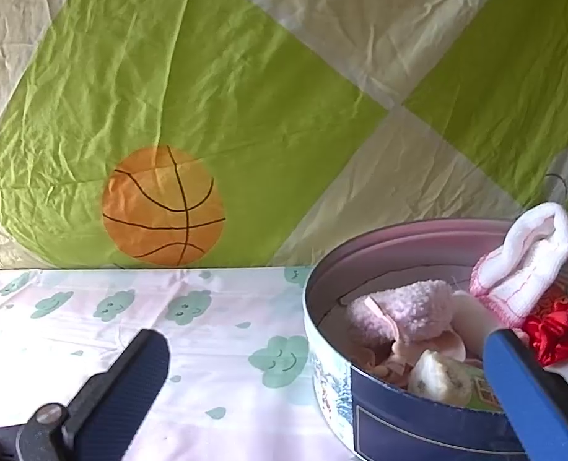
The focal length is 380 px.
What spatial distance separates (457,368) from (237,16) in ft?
1.092

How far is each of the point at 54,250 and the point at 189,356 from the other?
28.5cm

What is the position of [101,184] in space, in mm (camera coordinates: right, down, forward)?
(-204, -50, 385)

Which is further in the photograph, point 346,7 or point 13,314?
point 13,314

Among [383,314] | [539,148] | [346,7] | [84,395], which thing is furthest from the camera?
[539,148]

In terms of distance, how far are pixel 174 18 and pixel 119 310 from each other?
0.301 metres

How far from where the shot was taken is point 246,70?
0.328 metres

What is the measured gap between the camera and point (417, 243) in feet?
1.125

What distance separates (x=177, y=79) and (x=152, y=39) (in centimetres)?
5.1

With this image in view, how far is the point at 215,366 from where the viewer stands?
0.279m

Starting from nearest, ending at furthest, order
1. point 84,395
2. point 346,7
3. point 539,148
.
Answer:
point 84,395 → point 346,7 → point 539,148

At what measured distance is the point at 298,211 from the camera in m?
0.404

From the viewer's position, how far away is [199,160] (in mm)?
367

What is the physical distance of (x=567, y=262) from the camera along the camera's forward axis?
0.705 feet

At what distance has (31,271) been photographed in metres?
0.475

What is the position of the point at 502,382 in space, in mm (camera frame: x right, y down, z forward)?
(61, 44, 88)

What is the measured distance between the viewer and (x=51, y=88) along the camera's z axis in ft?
1.141

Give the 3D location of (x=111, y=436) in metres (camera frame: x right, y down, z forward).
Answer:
(-0.043, 0.050, 0.076)

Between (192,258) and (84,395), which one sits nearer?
(84,395)

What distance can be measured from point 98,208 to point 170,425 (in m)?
0.271

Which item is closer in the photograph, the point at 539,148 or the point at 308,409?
the point at 308,409

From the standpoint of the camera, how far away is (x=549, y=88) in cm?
32.0

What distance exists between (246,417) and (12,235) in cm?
43.4
